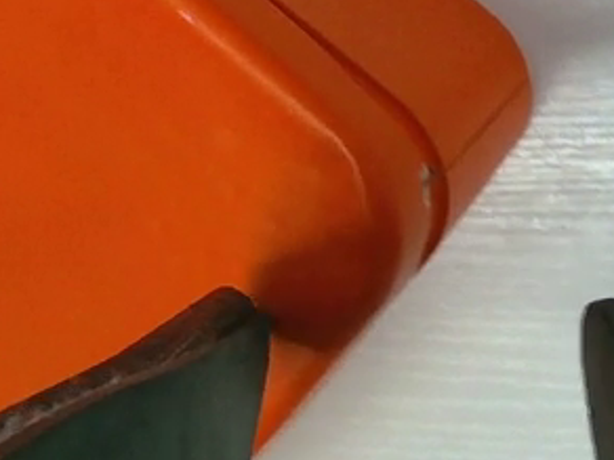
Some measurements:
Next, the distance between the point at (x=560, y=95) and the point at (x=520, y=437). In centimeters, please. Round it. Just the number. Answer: 9
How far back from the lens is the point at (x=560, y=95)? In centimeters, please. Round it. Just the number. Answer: 18
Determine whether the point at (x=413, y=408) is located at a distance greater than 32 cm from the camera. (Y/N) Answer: N
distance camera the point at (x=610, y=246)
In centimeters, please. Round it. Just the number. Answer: 19
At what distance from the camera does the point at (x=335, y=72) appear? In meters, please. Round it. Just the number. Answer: 0.14
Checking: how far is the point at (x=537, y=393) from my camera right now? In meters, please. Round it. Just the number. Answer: 0.22
